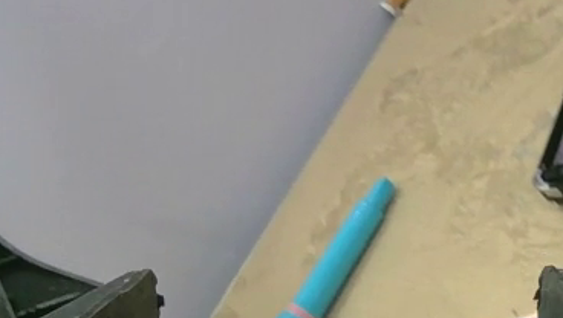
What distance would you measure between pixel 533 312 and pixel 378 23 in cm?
62.1

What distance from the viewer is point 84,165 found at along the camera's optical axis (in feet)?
2.673

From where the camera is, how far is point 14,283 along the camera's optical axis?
0.452 meters

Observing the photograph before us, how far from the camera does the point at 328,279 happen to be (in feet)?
2.169

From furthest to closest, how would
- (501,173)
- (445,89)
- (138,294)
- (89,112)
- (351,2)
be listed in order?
1. (351,2)
2. (89,112)
3. (445,89)
4. (501,173)
5. (138,294)

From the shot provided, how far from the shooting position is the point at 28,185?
0.783 metres

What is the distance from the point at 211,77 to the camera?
888 millimetres

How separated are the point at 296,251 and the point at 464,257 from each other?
0.253 meters

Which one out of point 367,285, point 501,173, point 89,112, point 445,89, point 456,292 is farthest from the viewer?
point 89,112

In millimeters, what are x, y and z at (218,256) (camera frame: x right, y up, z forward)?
(-83, -132, 901)

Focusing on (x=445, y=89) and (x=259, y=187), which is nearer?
(x=445, y=89)

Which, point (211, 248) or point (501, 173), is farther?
point (211, 248)

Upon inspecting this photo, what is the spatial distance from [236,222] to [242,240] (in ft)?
0.091

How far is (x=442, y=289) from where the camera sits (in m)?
0.572

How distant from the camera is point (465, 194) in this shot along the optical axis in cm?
62.6

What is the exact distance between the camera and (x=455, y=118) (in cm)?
71.2

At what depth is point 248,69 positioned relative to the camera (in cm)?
91.2

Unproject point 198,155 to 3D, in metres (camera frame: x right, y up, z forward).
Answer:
(-0.106, 0.004, 0.882)

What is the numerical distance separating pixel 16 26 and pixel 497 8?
549 millimetres

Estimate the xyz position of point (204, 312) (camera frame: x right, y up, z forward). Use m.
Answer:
(-0.102, -0.207, 0.894)

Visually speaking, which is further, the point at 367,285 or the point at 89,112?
the point at 89,112

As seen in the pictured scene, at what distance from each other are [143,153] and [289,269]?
0.238m

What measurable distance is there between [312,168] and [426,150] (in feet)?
0.649
